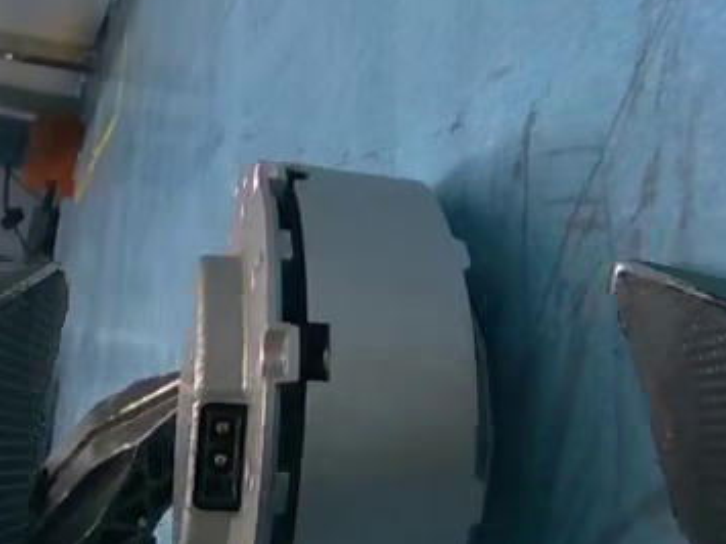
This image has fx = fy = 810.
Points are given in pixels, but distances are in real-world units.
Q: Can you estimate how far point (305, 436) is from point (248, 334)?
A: 1.8 centimetres
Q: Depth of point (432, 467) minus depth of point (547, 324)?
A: -2.4 centimetres
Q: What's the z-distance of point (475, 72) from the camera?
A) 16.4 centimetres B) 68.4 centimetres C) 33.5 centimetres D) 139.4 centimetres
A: A
